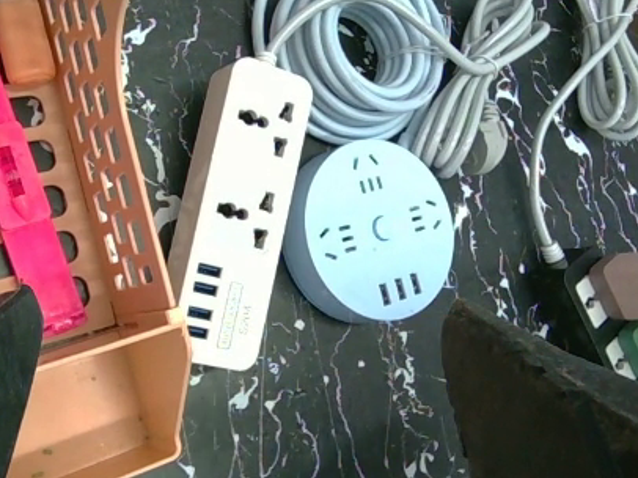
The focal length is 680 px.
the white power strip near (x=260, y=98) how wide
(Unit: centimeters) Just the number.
5
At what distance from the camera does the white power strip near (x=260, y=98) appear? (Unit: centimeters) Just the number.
35
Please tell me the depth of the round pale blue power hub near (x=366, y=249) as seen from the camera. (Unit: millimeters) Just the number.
392
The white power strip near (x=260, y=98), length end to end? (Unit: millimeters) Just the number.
158
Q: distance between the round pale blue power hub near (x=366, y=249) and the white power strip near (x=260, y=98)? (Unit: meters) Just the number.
0.11
